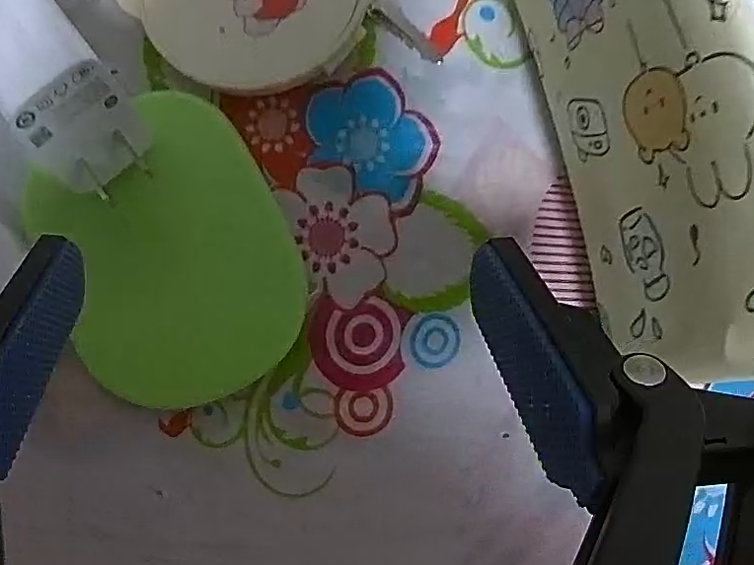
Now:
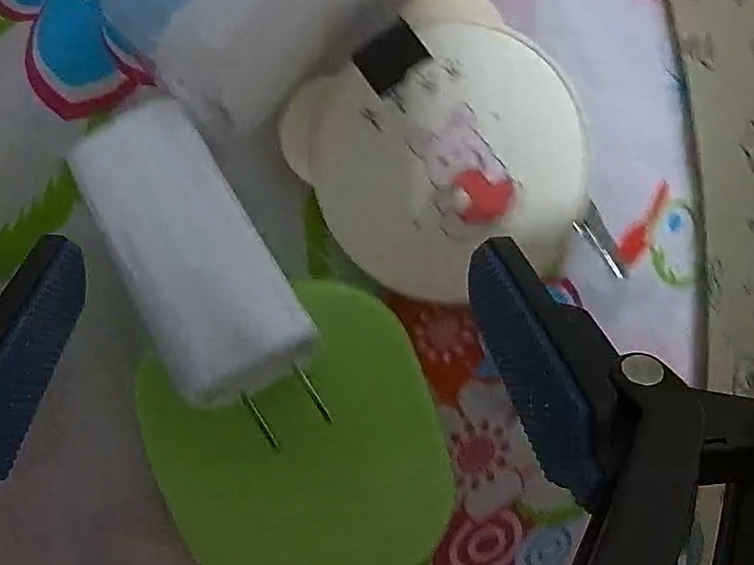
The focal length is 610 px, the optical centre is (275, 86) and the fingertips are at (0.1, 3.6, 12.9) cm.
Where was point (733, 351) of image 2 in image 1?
[564, 103]
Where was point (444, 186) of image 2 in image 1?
out of view
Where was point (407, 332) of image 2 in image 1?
[236, 127]
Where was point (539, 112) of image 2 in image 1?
out of view
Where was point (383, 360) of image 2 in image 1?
[217, 153]
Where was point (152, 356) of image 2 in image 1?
[33, 175]
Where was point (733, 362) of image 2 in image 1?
[567, 115]
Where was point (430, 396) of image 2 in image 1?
[267, 183]
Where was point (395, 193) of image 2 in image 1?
[203, 12]
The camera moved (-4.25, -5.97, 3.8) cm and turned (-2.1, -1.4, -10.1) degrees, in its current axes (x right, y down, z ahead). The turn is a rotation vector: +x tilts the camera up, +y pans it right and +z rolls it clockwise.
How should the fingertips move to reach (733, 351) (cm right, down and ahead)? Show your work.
Match in image 1: (564, 103)
Lens distortion: too large to triangulate
Depth by eye ≈ 12.2 cm
Right of the camera ≈ 12.8 cm
Down from the camera ≈ 7.4 cm
From the fingertips = (right, down, depth) - fingertips = (12.8, 7.4, 12.2) - (0.1, 3.6, 12.9) = (12.7, 3.8, -0.7) cm
Would closing now pinch that exact spot? no
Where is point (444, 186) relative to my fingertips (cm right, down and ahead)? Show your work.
Match in image 1: out of view, so can't triangulate
Depth by eye ≈ 14.5 cm
Right of the camera ≈ 4.2 cm
Down from the camera ≈ 2.5 cm
From the fingertips = (right, down, depth) - fingertips = (4.2, 2.5, 14.5) - (0.1, 3.6, 12.9) = (4.1, -1.1, 1.6) cm
Would closing now pinch that exact spot? no
